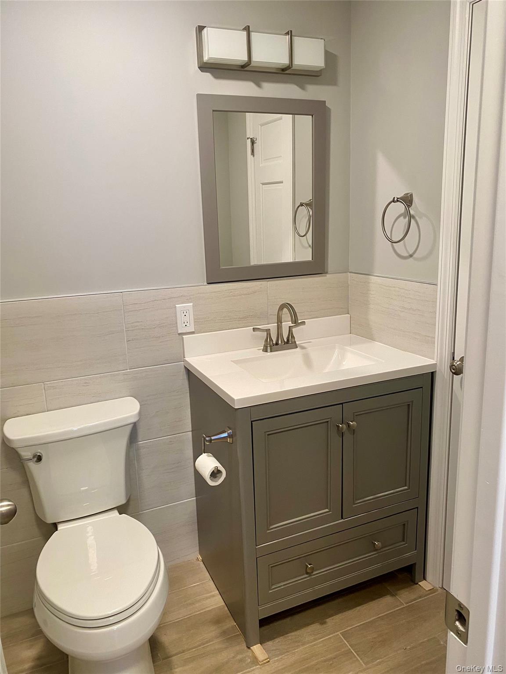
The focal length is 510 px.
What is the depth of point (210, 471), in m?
1.60
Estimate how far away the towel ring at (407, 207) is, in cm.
188.0
